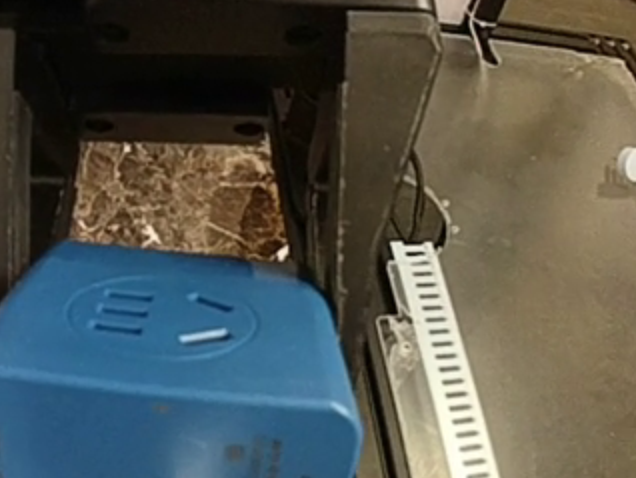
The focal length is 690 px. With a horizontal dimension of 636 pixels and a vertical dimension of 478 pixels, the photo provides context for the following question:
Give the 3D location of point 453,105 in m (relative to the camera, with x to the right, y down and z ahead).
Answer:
(0.148, -0.142, 0.727)

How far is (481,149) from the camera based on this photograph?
69.1 centimetres

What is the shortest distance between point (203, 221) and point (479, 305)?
23.9cm

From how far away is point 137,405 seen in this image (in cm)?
8.8

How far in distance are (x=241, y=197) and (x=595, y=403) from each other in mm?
345

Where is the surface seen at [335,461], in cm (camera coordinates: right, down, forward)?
(0.3, 3.1, 9.3)

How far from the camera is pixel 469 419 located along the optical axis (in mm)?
493

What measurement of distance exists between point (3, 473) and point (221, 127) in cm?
10.8

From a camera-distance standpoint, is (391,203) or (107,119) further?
(107,119)

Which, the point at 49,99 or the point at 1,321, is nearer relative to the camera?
the point at 1,321

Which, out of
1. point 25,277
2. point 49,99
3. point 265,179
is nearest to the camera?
point 25,277

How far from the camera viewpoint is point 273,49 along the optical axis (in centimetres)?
13.8

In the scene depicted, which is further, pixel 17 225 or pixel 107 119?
pixel 107 119

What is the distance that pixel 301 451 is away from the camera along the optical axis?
0.092 m

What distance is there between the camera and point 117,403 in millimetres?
87

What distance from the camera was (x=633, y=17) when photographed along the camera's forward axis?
2822mm

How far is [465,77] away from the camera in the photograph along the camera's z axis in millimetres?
766

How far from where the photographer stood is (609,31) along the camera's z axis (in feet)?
8.716

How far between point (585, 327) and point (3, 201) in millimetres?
553

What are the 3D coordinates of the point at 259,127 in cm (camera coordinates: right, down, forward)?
(-1.5, -2.9, 17.8)

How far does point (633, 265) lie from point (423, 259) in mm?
237

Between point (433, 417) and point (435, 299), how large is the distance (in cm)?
10.6

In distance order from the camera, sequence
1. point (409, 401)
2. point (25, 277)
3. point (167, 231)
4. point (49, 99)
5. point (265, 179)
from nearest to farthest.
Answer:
point (25, 277), point (49, 99), point (409, 401), point (167, 231), point (265, 179)
